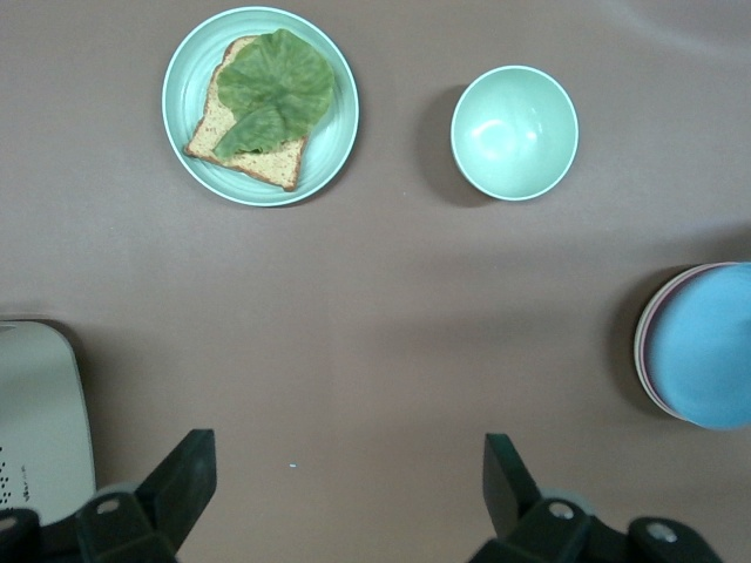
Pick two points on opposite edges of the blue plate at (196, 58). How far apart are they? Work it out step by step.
Physical size ≈ 20.0 cm
Edge pixels: (162, 106), (358, 106)
Size in the image = 358 - 162 = 196 px
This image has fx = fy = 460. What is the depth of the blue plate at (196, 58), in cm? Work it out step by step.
Depth = focal length · physical size / size in the image = 460 · 20.0 / 196 = 46.9 cm
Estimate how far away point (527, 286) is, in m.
0.539
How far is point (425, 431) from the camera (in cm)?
54.6
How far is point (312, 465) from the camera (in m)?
0.537
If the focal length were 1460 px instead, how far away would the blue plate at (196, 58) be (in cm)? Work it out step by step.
Depth = focal length · physical size / size in the image = 1460 · 20.0 / 196 = 149.0 cm
